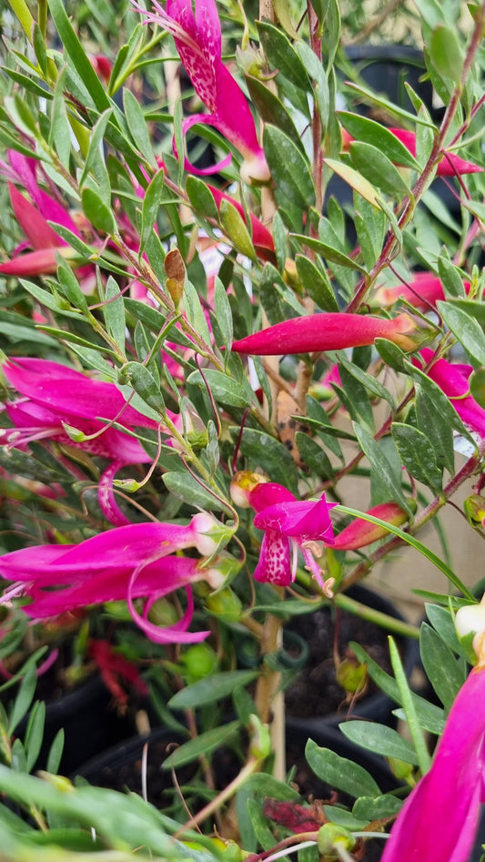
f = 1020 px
- How far does the camera sit from the curved flower tube near (334, 333)? Give it in millimeters.
- 123 mm
- Tell me which of the narrow green leaf near (414, 544) and the black plastic nursery pot near (320, 664) sits nearer to the lens.
- The narrow green leaf
- In this picture, how far from the camera is point (249, 490)? Give it in millimeters.
- 141 mm
- What margin of depth does point (93, 737) have over point (220, 83)? Give it in millimeters.
- 124 mm
- distance camera the unopened flower bud near (369, 529)
Give it in millimeters.
- 134 mm
- At what distance from the camera does point (108, 575) appear? Give it in millimeters.
- 134 mm
- distance the curved flower tube near (334, 333) and the unopened flower bud near (369, 529)
Give it in millimeters.
- 27 mm
- distance from the narrow green leaf near (414, 544) to the black plastic nursery pot near (320, 664)? Give it in millimeters.
- 162 mm
